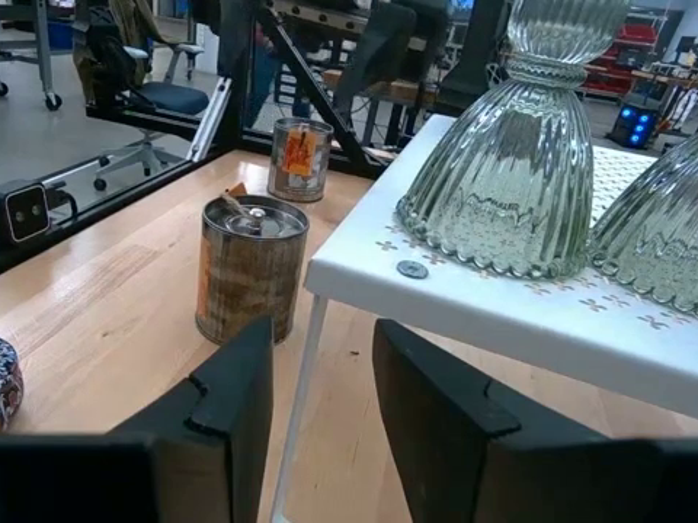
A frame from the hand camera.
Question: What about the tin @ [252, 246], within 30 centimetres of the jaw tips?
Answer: yes

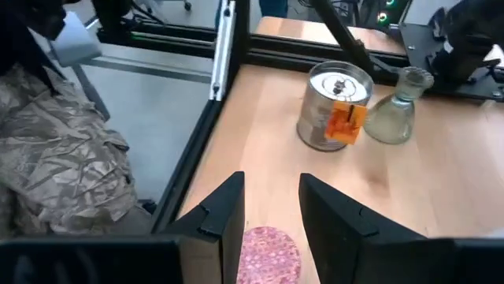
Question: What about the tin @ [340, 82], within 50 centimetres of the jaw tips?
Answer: yes

